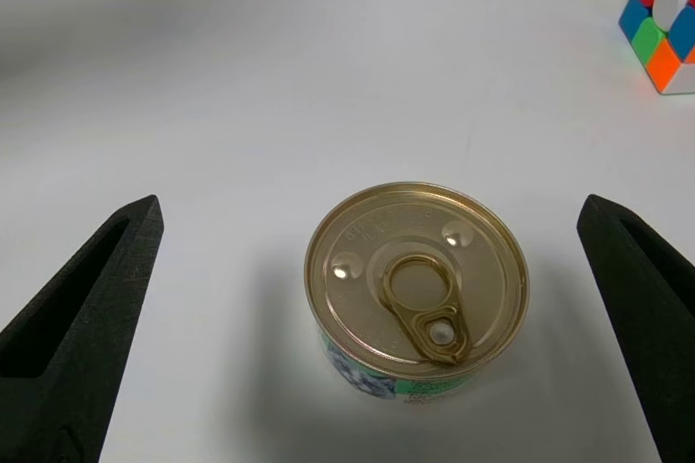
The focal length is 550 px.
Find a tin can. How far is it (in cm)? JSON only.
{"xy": [415, 263], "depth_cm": 16.8}
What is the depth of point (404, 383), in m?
0.153
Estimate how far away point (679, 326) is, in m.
0.089
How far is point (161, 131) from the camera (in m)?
0.252
